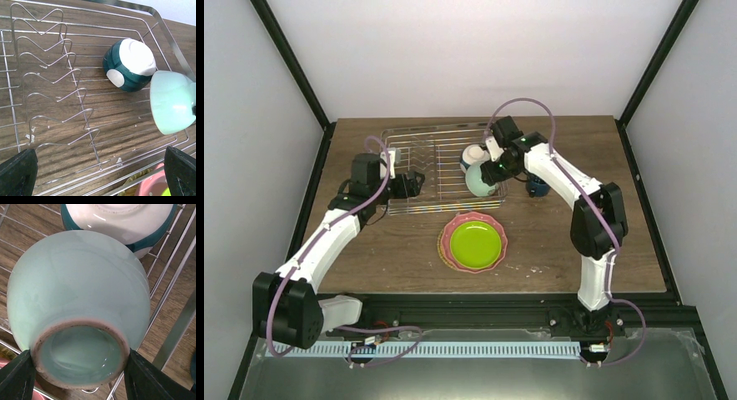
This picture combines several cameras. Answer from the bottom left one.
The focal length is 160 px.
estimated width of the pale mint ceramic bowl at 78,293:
9.2 centimeters
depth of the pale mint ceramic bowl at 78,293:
8.3 centimeters
